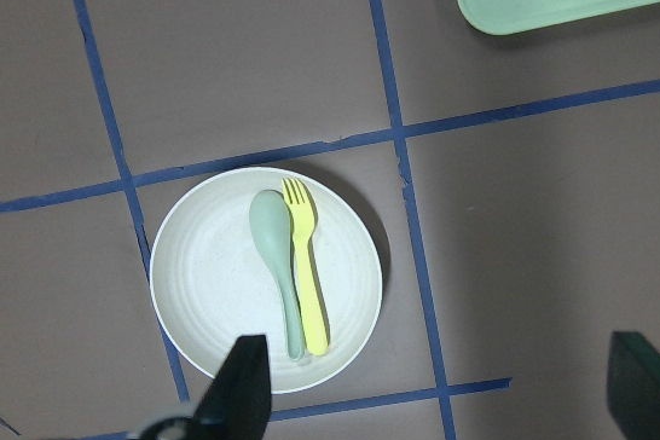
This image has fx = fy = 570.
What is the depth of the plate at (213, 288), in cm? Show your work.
True span ≈ 19.6 cm
Edge pixels: (154, 249), (380, 307)
Span in pixels = sqrt((380 - 154)^2 + (307 - 249)^2) = 233 px
Depth = focal length * true span / span in pixels = 570 * 19.6 / 233 = 47.9 cm
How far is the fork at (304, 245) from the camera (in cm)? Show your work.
True span ≈ 15.5 cm
Edge pixels: (295, 179), (320, 354)
Span in pixels = sqrt((320 - 295)^2 + (354 - 179)^2) = 177 px
Depth = focal length * true span / span in pixels = 570 * 15.5 / 177 = 49.9 cm
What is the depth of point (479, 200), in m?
0.477
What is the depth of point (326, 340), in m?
0.496
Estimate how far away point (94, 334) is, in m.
0.516
